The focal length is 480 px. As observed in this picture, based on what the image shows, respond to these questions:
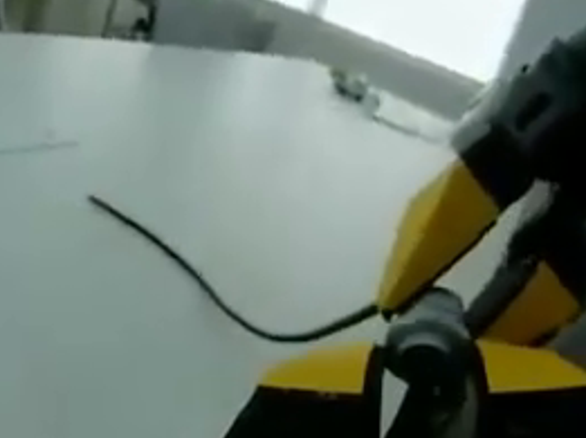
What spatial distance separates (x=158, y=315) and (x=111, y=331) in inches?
2.03

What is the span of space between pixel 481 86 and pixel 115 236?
7.002ft

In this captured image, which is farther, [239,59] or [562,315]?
[239,59]

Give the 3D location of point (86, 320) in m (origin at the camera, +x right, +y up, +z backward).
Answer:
(-0.182, -0.091, -0.380)

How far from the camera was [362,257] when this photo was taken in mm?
631

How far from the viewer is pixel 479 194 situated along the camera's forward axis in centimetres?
13.6

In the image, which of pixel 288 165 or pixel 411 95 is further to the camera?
pixel 411 95

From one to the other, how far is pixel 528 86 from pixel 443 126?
5.171 ft

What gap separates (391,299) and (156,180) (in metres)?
0.56

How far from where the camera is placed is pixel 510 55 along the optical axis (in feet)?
6.73

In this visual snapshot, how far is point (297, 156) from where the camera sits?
0.91 meters

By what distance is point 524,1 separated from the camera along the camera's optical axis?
76.58 inches

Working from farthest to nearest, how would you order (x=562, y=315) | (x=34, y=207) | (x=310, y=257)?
(x=310, y=257) → (x=34, y=207) → (x=562, y=315)

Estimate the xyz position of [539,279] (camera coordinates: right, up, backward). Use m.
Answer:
(0.074, -0.021, -0.132)

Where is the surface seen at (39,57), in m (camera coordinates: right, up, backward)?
(-0.589, 0.314, -0.915)

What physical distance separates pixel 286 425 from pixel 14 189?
1.749 feet

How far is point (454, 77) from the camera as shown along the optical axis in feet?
7.33

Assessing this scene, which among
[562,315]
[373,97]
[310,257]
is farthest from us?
[373,97]

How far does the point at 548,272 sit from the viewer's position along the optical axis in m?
0.13

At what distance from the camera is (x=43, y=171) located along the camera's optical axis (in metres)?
0.55

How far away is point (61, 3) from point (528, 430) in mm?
3463

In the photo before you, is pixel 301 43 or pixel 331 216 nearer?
pixel 331 216

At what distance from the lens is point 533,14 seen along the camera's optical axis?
1.94m
